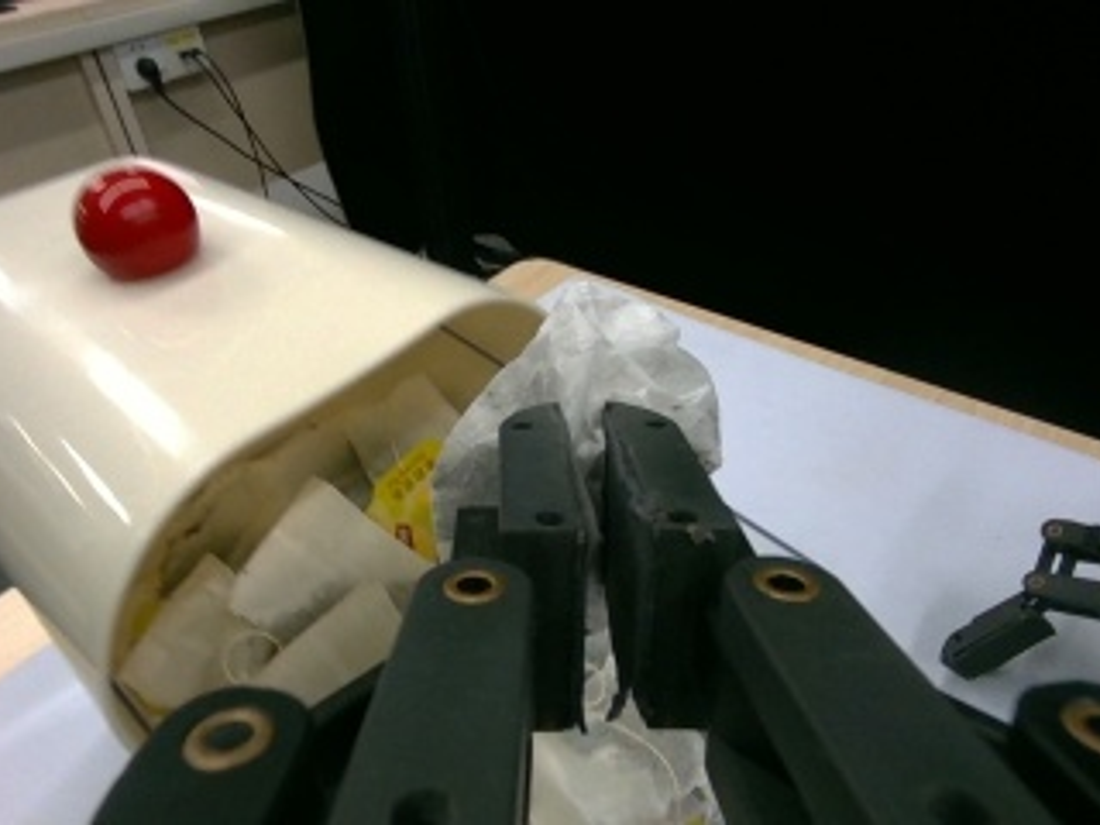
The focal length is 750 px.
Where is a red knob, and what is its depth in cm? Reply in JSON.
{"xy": [139, 218], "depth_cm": 16.0}
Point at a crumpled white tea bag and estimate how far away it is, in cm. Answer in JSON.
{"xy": [603, 352], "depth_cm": 13.0}
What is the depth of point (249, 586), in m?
0.176
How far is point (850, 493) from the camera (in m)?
0.387
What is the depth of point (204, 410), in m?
0.131
